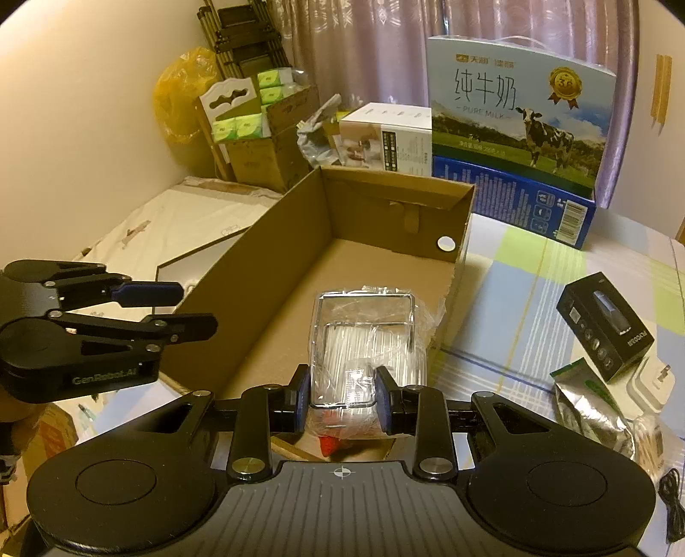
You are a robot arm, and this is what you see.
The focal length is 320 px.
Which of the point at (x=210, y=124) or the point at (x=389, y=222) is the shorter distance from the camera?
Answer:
point at (x=389, y=222)
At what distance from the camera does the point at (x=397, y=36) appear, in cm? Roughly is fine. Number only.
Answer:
112
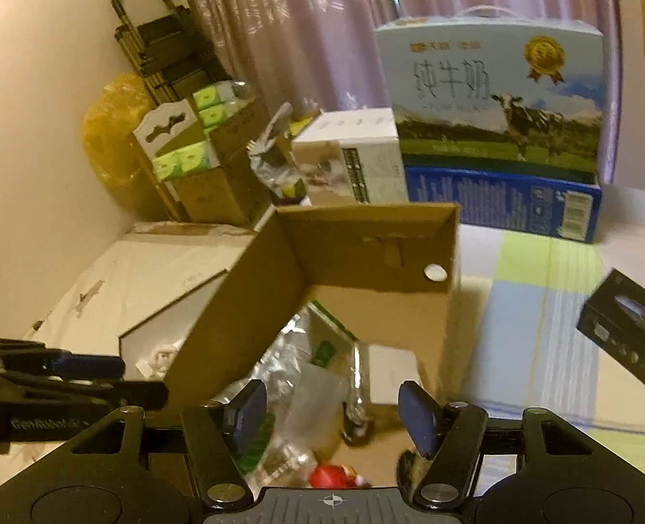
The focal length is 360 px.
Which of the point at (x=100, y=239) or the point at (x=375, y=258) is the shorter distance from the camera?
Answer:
point at (x=375, y=258)
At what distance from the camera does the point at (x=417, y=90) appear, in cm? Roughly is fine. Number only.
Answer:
41
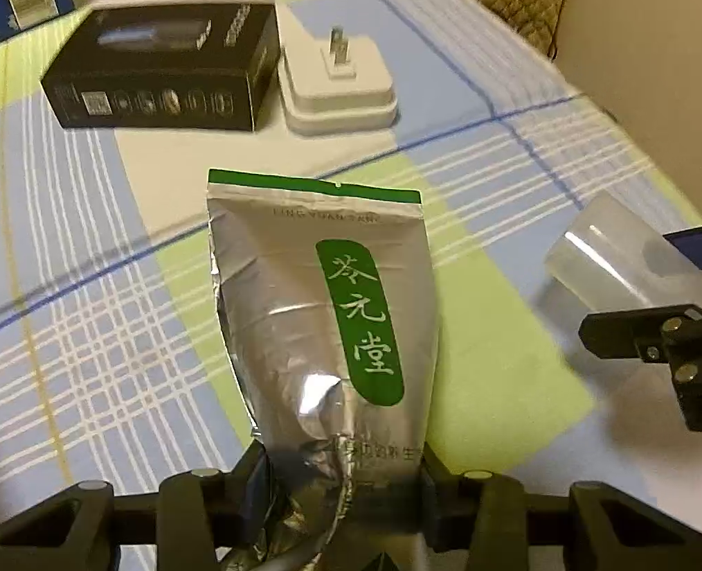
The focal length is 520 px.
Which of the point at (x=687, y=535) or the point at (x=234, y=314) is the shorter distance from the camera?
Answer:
point at (x=687, y=535)
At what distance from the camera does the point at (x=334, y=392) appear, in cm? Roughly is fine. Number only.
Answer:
13
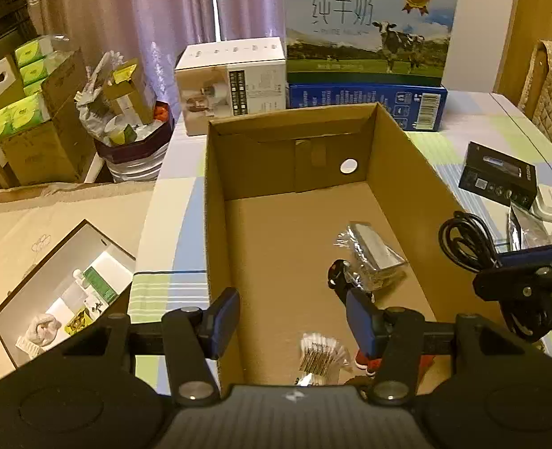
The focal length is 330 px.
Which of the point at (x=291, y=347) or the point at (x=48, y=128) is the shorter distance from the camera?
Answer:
point at (x=291, y=347)
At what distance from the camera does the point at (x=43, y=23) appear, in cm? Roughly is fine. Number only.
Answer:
117
